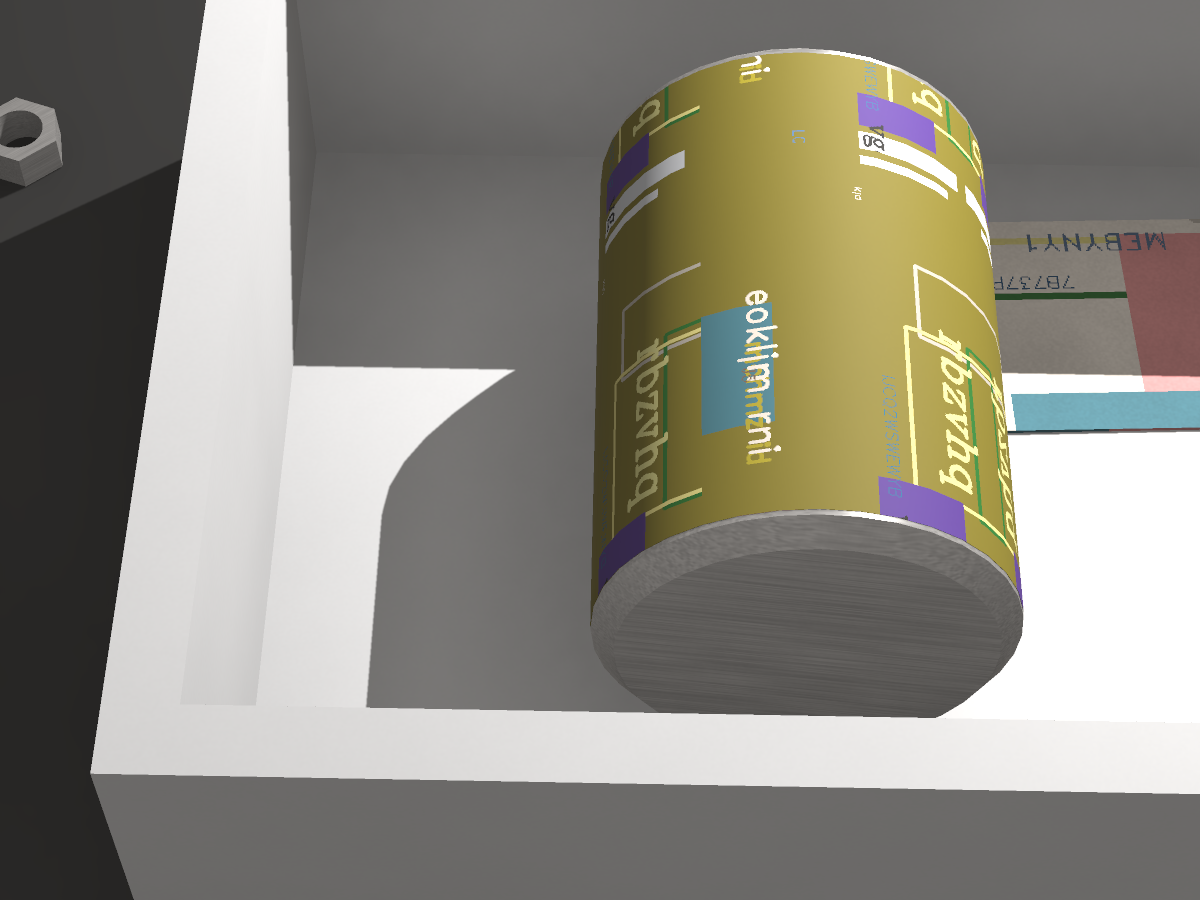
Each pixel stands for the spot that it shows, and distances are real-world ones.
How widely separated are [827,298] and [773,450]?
0.03 meters

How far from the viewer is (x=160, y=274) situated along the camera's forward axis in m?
0.53

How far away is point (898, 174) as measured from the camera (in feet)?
1.47

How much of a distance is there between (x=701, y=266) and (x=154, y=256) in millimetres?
146

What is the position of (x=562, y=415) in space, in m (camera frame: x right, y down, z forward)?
(-0.008, -0.007, 0.503)

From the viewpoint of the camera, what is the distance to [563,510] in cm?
49.0

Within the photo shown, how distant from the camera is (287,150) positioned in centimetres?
49.5

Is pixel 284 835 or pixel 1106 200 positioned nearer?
pixel 284 835

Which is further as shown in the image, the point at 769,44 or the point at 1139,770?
the point at 769,44

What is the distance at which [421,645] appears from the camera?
0.47 m

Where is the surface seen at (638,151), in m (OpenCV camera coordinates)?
(0.007, -0.055, 0.465)

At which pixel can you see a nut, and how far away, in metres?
[35,153], 0.535 metres

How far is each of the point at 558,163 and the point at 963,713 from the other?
0.15 meters

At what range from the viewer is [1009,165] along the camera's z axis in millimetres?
541

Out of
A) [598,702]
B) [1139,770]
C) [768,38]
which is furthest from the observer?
[768,38]

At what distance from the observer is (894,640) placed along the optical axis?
1.394ft

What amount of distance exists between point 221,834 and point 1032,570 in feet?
0.57

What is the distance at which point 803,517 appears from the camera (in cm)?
40.1
